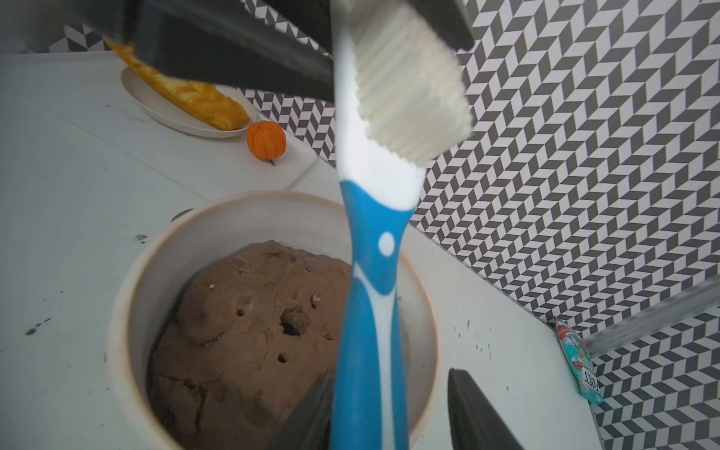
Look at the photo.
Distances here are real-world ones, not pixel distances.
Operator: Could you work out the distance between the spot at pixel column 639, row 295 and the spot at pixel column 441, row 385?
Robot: 0.511 meters.
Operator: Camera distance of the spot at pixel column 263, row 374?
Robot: 0.176 meters.
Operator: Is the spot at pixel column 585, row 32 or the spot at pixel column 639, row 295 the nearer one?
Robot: The spot at pixel column 585, row 32.
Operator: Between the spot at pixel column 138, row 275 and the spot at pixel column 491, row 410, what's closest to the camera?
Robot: The spot at pixel column 491, row 410.
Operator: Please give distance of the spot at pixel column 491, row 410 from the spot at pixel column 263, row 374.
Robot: 0.160 meters.
